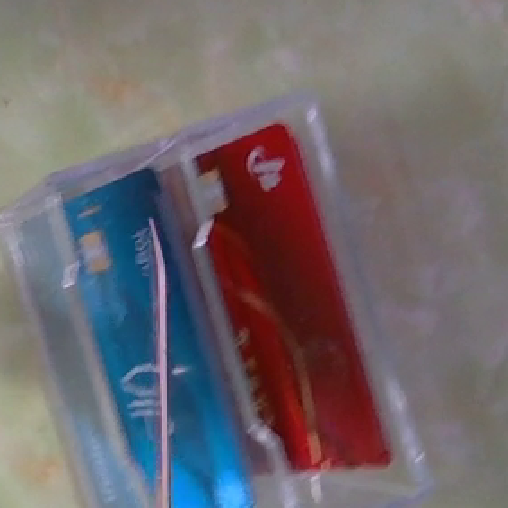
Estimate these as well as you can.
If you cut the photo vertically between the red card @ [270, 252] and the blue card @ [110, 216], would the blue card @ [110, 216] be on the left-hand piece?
yes
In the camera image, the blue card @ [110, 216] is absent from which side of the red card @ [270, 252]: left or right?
right
